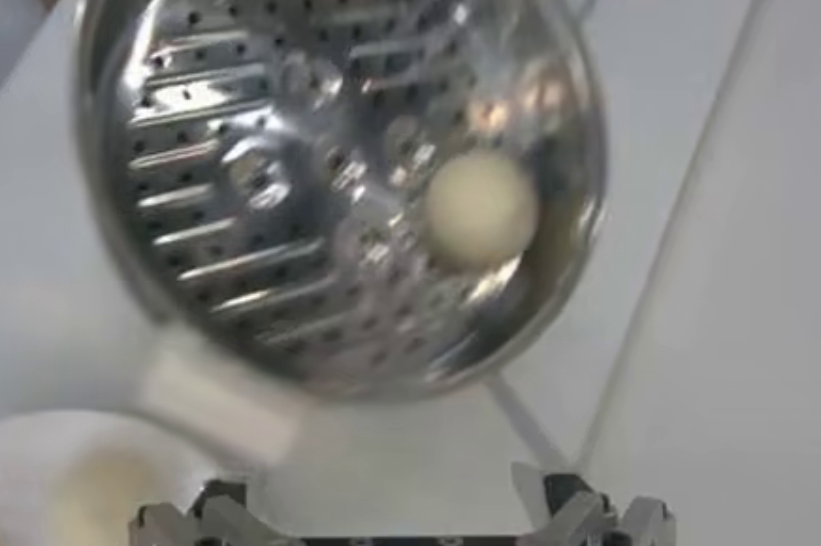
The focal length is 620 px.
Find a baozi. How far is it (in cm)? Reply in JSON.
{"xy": [482, 204], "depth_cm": 38.2}
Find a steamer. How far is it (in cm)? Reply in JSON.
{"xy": [189, 91], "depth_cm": 36.1}
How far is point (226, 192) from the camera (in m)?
0.37
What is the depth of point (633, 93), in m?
0.65
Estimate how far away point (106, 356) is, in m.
0.48
